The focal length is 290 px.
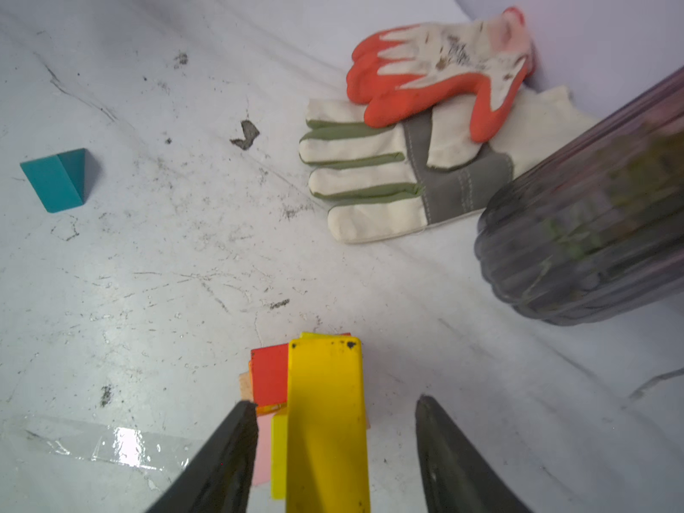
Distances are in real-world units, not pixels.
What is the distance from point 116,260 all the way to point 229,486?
0.222 meters

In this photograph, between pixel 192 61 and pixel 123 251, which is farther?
pixel 192 61

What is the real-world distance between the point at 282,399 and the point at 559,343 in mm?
199

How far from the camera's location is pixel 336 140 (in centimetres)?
25.5

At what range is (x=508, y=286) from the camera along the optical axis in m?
0.209

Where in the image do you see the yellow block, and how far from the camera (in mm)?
(327, 443), 103 mm

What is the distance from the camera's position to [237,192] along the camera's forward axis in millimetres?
248

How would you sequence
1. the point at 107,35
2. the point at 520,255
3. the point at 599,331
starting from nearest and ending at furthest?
the point at 520,255, the point at 599,331, the point at 107,35

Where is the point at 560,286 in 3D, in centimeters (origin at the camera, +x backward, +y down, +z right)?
(-17.7, 1.6, 12.9)

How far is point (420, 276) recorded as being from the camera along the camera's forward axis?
0.753 feet

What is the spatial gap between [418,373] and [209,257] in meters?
0.180

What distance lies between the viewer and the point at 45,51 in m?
0.294

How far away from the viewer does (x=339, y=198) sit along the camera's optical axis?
23.8 cm

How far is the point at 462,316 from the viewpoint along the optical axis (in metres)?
0.221

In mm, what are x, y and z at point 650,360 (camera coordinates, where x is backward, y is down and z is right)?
(-215, 69, 219)

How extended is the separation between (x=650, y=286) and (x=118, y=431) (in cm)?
32.0

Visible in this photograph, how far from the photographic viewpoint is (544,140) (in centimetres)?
24.0

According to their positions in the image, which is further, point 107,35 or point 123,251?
point 107,35
